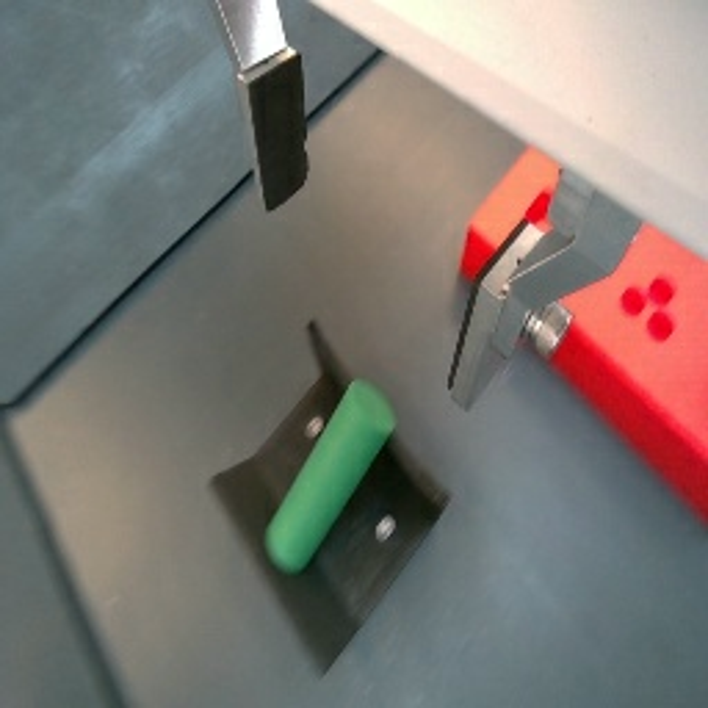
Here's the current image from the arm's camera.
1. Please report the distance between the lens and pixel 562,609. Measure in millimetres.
About 284 millimeters.
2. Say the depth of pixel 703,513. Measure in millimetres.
About 287 millimeters.
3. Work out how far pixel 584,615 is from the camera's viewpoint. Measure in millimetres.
About 282 millimeters.
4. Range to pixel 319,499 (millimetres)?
About 262 millimeters.
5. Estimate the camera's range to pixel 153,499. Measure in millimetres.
About 332 millimeters.
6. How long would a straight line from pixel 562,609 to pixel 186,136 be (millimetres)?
About 408 millimeters.
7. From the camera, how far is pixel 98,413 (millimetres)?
About 357 millimeters.
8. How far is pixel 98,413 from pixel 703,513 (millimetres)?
About 454 millimeters.
